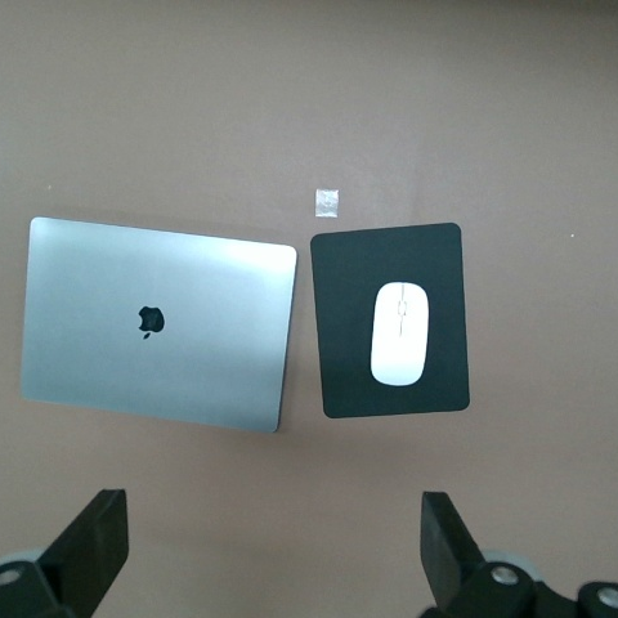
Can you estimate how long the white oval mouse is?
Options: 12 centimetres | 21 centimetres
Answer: 12 centimetres
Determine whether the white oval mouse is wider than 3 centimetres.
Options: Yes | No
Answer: Yes
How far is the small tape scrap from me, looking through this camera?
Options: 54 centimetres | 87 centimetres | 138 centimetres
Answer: 54 centimetres
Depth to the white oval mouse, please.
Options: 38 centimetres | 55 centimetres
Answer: 55 centimetres
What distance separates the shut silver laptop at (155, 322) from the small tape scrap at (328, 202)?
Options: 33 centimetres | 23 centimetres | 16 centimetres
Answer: 23 centimetres
